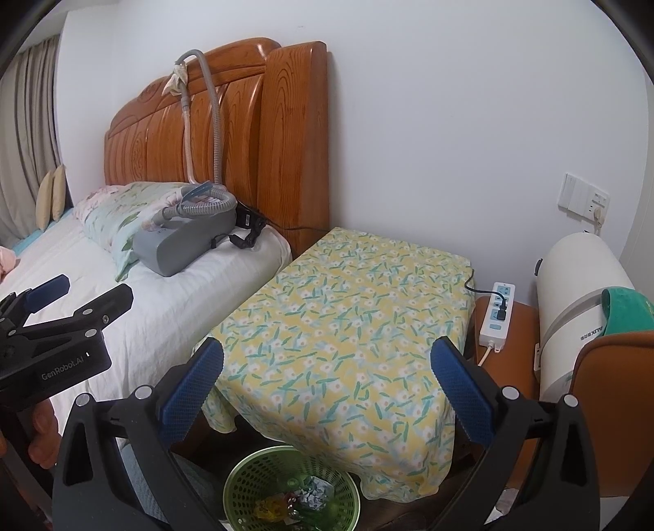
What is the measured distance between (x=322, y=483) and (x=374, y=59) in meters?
1.100

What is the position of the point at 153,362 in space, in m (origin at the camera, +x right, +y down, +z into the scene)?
(-0.282, 0.152, 0.320)

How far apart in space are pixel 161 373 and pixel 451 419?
465 millimetres

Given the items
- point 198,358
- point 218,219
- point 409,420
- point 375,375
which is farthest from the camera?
point 218,219

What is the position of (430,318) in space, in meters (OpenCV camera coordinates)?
(0.187, 0.090, 0.424)

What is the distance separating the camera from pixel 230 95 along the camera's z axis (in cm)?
53.2

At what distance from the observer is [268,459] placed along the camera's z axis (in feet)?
1.381

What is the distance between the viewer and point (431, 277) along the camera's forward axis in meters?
0.519

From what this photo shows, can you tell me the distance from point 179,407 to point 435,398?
0.335 meters

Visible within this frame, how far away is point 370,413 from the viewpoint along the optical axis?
0.289 m

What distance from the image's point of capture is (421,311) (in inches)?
17.34

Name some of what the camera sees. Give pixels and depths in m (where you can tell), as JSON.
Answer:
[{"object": "yellow flowered cloth", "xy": [348, 323], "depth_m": 0.427}, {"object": "white cylinder appliance", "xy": [581, 294]}, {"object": "green mesh waste basket", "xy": [245, 486]}, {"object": "power strip", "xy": [491, 315], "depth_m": 0.436}]

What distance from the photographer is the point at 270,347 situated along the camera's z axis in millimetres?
382

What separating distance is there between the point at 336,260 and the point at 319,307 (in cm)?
15.4

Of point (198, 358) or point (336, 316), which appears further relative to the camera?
point (336, 316)

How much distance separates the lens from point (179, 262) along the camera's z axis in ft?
1.534

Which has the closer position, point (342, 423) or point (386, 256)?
point (342, 423)

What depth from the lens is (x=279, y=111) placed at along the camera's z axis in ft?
1.678
